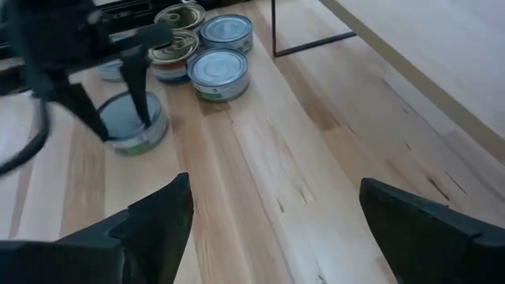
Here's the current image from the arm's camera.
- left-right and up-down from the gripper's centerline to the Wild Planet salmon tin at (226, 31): 6 centimeters left / 8 centimeters up
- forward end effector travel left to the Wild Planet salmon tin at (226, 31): 36 centimeters
